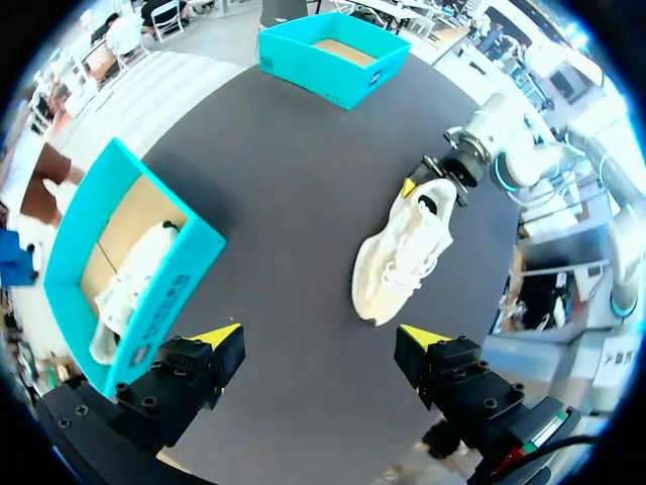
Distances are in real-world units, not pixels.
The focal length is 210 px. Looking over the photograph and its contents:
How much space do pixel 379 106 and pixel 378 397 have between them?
0.696 meters

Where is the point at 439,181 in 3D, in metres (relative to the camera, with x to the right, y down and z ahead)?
(0.209, -0.117, 0.324)

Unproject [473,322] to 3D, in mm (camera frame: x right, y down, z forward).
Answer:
(384, 189, 412)

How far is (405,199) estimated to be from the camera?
37.4 centimetres

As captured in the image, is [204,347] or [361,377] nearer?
[204,347]

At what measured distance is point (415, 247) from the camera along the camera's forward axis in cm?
30.4

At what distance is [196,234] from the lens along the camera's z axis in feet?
0.779

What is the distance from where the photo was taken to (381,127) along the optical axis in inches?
17.85

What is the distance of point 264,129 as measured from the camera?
15.80 inches

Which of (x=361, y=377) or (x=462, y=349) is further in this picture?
(x=361, y=377)

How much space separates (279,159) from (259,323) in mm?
312

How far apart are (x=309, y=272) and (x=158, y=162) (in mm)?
417

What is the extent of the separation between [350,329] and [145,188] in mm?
510

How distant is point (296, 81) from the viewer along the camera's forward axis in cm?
42.6

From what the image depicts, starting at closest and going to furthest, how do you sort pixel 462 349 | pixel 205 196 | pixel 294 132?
pixel 462 349 → pixel 205 196 → pixel 294 132

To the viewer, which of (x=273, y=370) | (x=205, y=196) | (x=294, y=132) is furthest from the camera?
(x=294, y=132)

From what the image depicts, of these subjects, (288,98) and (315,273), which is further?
(288,98)

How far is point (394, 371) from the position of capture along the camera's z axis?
362 mm

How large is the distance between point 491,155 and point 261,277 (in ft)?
1.663

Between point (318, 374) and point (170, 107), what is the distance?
68.7cm

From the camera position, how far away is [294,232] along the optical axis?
37.5cm

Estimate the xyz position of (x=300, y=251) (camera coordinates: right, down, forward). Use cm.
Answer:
(-3.6, 0.6, 37.2)

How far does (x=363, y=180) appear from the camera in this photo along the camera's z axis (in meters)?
0.417
